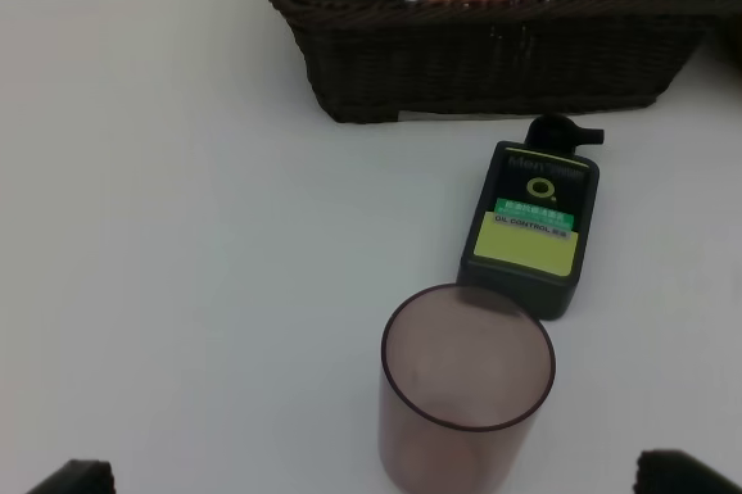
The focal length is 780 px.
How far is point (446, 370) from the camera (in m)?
0.37
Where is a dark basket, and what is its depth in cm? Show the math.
Position in the image: (603, 42)
Edges: (302, 50), (692, 50)
Apparent span = 692 - 302 = 390 px
Real span ≈ 24.5 cm
Distance = focal length × real span / apparent span = 780 × 24.5 / 390 = 49.0 cm
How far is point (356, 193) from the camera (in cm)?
50.0
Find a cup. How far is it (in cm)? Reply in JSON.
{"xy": [469, 363], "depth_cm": 36.3}
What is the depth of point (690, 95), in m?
0.56
